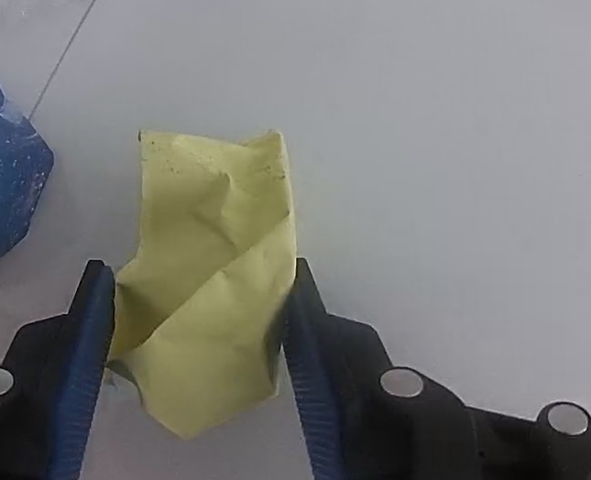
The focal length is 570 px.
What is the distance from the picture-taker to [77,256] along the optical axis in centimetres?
14.7

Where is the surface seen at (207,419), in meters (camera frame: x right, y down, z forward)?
(-0.015, 0.034, 0.103)

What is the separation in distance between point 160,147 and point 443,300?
80mm

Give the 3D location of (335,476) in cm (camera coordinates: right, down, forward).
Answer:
(0.7, 3.3, 7.5)

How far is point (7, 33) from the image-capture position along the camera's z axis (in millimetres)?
167

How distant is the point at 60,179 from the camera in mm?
153

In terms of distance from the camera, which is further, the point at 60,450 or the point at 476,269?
the point at 476,269

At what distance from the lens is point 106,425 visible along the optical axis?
13.6cm

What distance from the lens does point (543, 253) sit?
14.4 cm

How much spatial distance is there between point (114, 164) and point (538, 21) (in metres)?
0.139

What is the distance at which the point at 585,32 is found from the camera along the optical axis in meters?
0.159

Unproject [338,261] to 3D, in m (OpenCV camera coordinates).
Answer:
(0.011, 0.006, 0.145)

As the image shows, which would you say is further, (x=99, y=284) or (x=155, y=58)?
(x=155, y=58)

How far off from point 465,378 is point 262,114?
3.56 inches

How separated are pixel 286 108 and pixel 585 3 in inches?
4.36

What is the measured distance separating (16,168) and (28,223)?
0.062 feet

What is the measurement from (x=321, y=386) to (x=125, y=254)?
0.080 m

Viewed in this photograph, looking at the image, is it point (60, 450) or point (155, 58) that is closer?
point (60, 450)

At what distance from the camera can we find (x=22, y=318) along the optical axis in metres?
0.143

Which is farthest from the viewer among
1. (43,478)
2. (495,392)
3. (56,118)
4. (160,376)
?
(56,118)

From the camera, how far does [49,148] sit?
0.151 m

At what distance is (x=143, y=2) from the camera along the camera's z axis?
167 millimetres

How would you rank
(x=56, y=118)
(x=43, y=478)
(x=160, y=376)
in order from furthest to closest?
(x=56, y=118) → (x=160, y=376) → (x=43, y=478)
